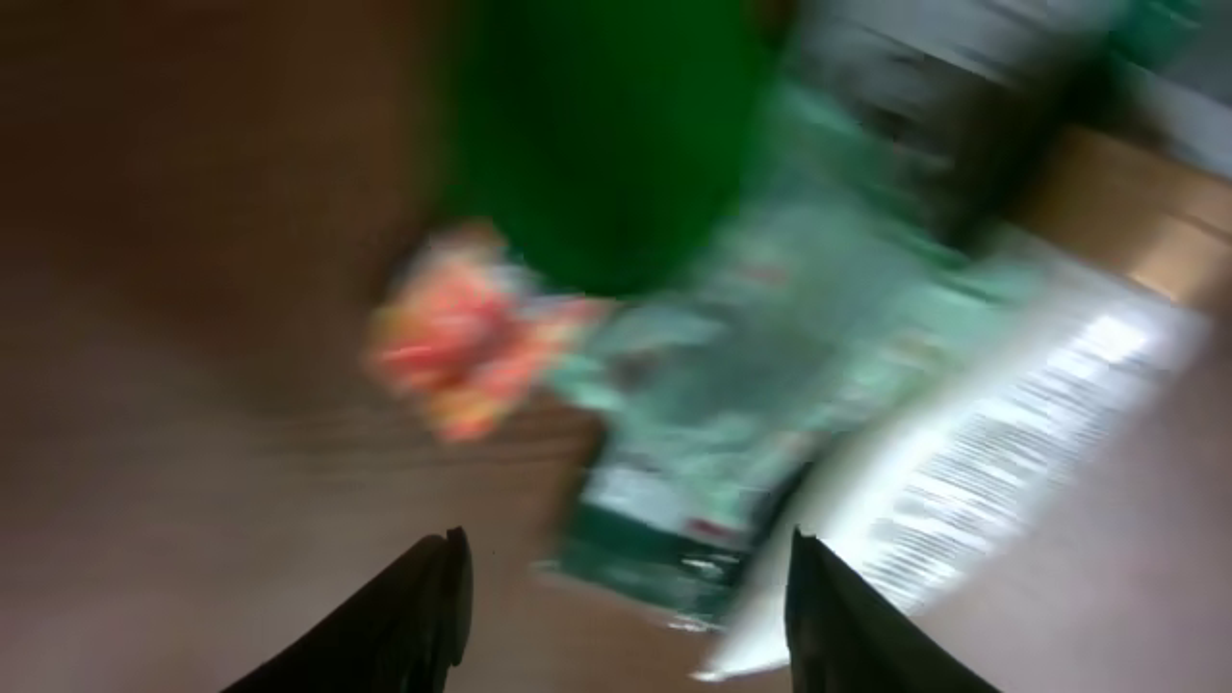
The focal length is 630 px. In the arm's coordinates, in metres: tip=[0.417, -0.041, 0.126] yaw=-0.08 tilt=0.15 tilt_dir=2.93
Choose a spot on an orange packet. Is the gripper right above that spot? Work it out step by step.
Orange packet: pixel (462, 347)
Where the gripper would land: (662, 325)
Offset right in the image: about -0.066 m
Offset up in the image: about -0.013 m
Image right, in the arm's axes = (cos(yaw), sin(yaw)) = (cos(-0.08), sin(-0.08)) = (0.997, -0.080)
Image up, in the arm's axes = (-sin(yaw), cos(yaw)) = (0.080, 0.997)
Move = offset right * image right + offset up * image up = -0.066 * (0.997, -0.080) + (-0.013) * (0.080, 0.997) = (-0.067, -0.008) m
Goal = tip + move = (0.417, -0.041) + (-0.067, -0.008) = (0.350, -0.049) m
Length of the move = sqrt((-0.067)^2 + (-0.008)^2) = 0.067 m
Lined up (within 0.02 m)? 0.067 >= 0.02, so no
